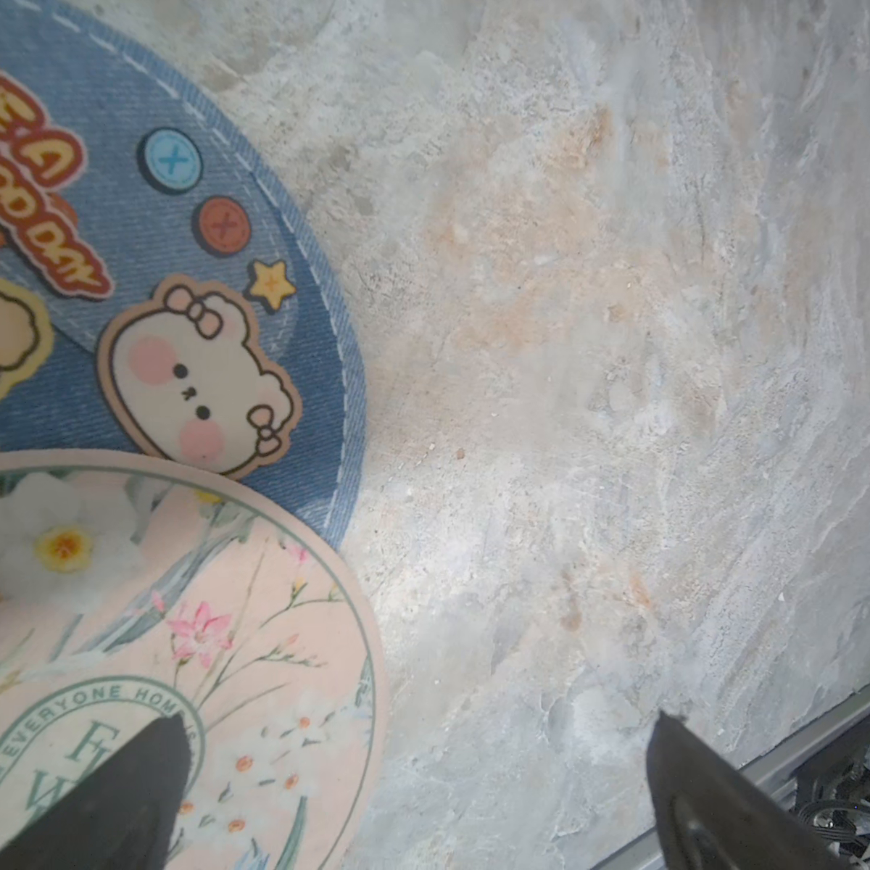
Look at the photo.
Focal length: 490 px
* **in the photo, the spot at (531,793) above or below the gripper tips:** Below.
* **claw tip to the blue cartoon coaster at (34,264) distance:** 5.1 inches.
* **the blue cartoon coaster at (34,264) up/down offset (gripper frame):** Up: 2.9 inches.
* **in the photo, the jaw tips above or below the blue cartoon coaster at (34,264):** Below.
